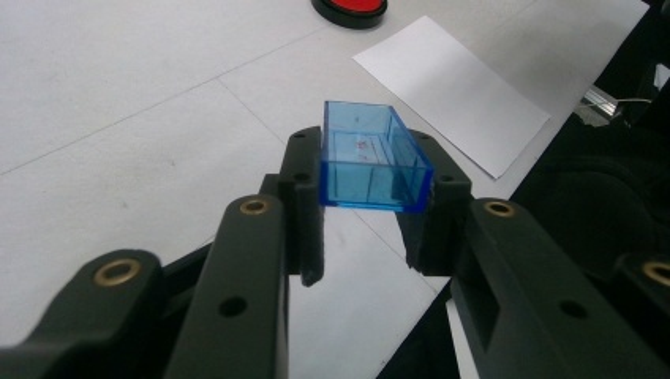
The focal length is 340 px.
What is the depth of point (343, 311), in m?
0.175
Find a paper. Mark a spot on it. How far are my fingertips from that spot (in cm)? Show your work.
Where the fingertips would meet: at (350, 174), depth ~ 10.8 cm
Paper: at (424, 67), depth ~ 29.1 cm
Forward = object depth - fingertip depth = 29.1 - 10.8 = 18.3 cm
Right of the fingertips ~ 7.1 cm
Down from the fingertips ~ -10.0 cm
Distance = sqrt(forward**2 + right**2 + down**2) = sqrt(18.3**2 + 7.1**2 + (-10.0)**2) = 22.0 cm
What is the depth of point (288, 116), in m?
0.231
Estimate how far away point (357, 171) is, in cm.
8.6
